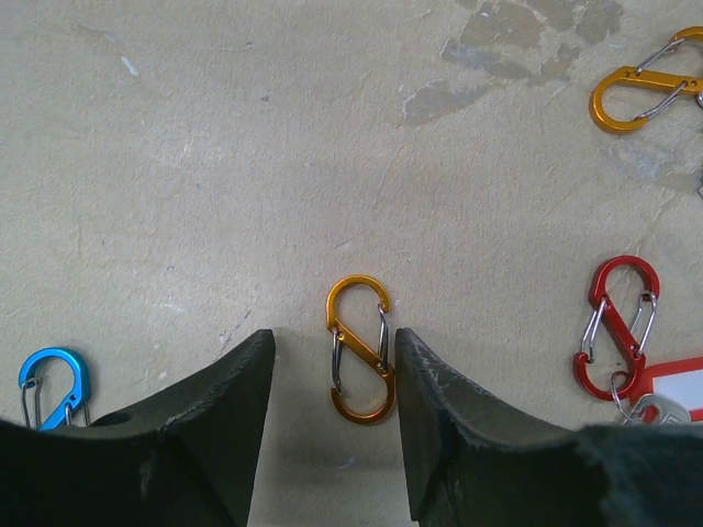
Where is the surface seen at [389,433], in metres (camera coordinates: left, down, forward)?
(-0.011, 0.058, 0.150)

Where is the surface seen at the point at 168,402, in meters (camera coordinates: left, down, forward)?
(0.037, 0.026, 0.083)

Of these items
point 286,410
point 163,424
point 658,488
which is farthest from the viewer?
point 286,410

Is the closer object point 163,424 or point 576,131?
point 163,424

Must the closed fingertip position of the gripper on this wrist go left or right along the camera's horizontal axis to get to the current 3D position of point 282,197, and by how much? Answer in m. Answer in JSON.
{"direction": "left", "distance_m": 0.019}

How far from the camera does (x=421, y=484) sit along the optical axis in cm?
9.1

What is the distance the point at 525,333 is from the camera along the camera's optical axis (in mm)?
152

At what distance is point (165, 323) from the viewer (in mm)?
154

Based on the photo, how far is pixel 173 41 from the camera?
161mm

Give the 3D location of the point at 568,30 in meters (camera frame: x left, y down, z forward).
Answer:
(-0.080, -0.090, 0.160)

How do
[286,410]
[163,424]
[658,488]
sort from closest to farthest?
1. [658,488]
2. [163,424]
3. [286,410]

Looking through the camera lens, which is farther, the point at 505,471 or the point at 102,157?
the point at 102,157

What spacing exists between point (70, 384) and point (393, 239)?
0.127 m

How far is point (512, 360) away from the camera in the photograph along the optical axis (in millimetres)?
152

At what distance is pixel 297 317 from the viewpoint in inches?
6.04

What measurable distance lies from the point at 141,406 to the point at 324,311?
7.9 centimetres

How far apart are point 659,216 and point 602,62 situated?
0.062 meters

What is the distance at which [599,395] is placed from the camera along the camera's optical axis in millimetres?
144

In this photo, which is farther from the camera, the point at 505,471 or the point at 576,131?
the point at 576,131

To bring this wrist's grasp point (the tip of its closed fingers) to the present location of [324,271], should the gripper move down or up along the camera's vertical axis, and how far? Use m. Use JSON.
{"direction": "up", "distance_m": 0.023}

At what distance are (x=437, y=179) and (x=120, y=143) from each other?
0.119 m

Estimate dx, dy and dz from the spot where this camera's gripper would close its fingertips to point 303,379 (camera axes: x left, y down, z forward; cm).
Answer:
(1.1, 1.5, 0.4)

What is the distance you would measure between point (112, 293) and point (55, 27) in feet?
0.344

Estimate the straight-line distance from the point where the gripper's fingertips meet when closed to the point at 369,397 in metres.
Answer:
0.025

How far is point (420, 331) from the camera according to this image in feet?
0.501

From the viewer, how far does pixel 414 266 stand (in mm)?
154
